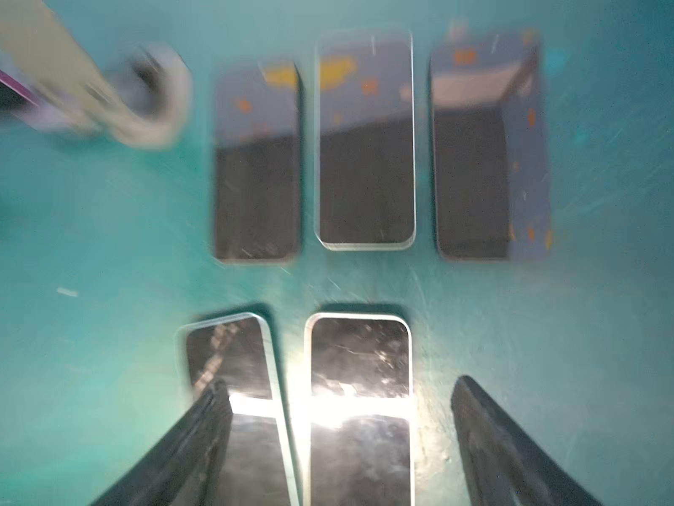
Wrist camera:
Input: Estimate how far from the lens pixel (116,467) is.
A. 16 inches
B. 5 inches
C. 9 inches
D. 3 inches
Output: C
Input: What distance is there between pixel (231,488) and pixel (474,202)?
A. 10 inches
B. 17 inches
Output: A
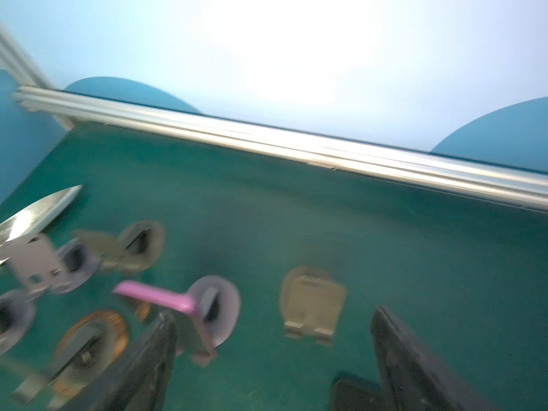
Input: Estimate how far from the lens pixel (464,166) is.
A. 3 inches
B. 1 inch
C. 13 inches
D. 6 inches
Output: C
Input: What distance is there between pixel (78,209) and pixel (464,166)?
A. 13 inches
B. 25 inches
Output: B
